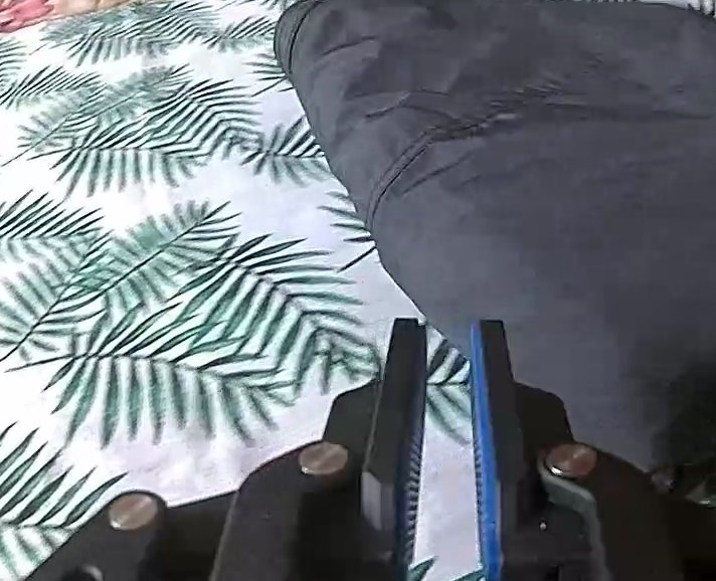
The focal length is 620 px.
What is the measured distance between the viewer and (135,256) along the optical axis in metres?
0.333

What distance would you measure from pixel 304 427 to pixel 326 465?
16.8cm

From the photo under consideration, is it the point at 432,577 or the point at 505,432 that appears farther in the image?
the point at 432,577

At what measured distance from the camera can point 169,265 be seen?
32.6cm

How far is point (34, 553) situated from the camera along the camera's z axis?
8.01 inches

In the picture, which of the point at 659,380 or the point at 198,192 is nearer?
the point at 659,380

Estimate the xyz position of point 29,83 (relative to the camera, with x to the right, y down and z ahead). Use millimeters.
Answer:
(-313, -174, 496)

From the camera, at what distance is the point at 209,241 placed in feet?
1.114

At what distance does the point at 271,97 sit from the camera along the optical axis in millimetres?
446

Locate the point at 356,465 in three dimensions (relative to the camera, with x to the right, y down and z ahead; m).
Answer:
(-0.001, 0.025, 0.085)

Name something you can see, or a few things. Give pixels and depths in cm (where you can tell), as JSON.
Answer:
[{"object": "palm-leaf bed cover", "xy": [57, 216], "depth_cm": 36.3}, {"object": "dark grey garment", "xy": [620, 176]}]

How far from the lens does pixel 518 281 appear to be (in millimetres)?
180

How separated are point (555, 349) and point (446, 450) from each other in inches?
3.33

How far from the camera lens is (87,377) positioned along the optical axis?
274 millimetres

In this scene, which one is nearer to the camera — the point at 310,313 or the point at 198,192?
the point at 310,313

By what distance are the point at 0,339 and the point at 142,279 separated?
0.289ft

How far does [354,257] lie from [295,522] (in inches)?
9.99

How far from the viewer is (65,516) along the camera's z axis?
21.7 cm
